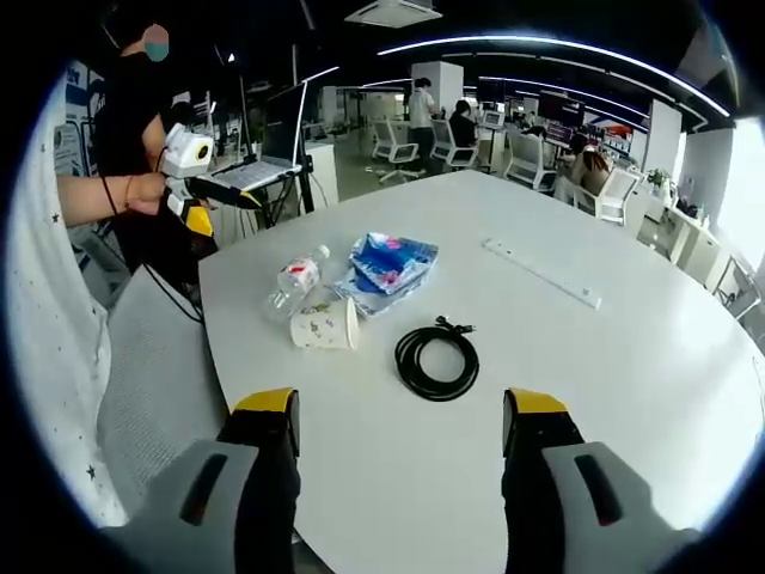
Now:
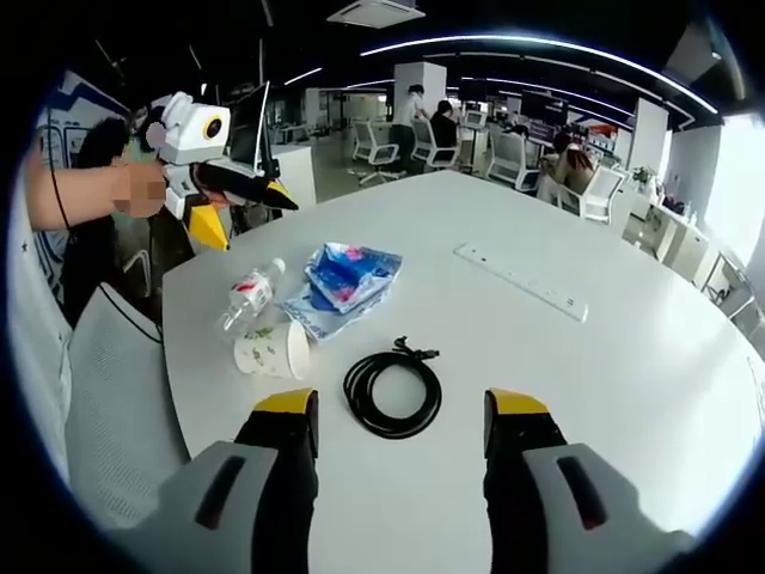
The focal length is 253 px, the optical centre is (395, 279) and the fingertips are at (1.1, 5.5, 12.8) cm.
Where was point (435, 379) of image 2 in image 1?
[473, 350]
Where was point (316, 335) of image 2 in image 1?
[365, 312]
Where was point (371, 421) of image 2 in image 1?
[418, 385]
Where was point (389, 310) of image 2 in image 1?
[428, 292]
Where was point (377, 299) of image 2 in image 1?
[418, 283]
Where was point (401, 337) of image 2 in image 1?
[441, 315]
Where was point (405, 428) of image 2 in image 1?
[449, 391]
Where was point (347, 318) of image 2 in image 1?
[392, 299]
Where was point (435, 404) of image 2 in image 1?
[474, 371]
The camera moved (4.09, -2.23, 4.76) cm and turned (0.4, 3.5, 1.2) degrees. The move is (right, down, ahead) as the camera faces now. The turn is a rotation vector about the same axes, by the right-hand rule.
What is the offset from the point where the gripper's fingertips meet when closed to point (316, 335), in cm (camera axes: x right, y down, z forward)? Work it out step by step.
In image 1: (365, 312)
Lens distortion: too large to triangulate
Depth ≈ 32.3 cm
Right of the camera ≈ -10.7 cm
Down from the camera ≈ 7.6 cm
From the fingertips = (right, down, depth) − fingertips = (-10.7, 7.6, 32.3) − (1.1, 5.5, 12.8) = (-11.8, 2.1, 19.5) cm
If I closed now, would that point be between the fingertips? no
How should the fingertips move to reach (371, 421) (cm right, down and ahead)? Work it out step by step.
In image 1: (418, 385)
Lens distortion: too large to triangulate
Depth ≈ 24.0 cm
Right of the camera ≈ -2.6 cm
Down from the camera ≈ 15.3 cm
From the fingertips = (right, down, depth) − fingertips = (-2.6, 15.3, 24.0) − (1.1, 5.5, 12.8) = (-3.7, 9.8, 11.2) cm
If I closed now, would that point be between the fingertips? no
